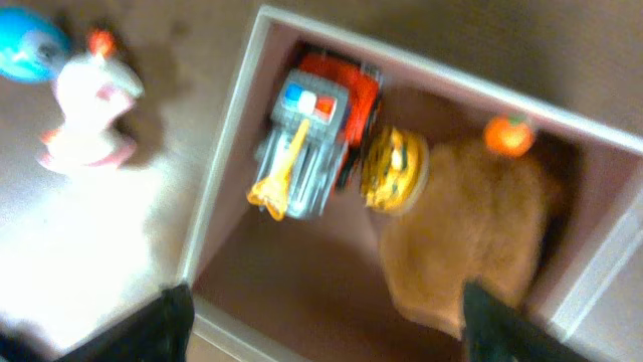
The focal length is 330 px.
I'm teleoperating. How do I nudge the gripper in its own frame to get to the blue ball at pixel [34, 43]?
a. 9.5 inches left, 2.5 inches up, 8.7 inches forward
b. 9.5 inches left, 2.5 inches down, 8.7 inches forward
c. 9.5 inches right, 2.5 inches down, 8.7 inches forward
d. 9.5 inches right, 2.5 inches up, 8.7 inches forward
a. 9.5 inches left, 2.5 inches up, 8.7 inches forward
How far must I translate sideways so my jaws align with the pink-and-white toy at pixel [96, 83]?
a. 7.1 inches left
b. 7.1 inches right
a. 7.1 inches left
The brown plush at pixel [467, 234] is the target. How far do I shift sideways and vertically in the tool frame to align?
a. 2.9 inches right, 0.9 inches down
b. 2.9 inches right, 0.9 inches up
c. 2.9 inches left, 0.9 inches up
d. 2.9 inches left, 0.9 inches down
a. 2.9 inches right, 0.9 inches down
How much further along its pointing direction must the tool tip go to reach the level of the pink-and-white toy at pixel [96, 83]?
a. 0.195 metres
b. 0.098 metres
a. 0.195 metres
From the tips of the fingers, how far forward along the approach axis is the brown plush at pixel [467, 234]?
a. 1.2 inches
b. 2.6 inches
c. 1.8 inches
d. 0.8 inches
b. 2.6 inches
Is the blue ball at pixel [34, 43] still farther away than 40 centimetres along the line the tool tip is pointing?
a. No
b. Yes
a. No
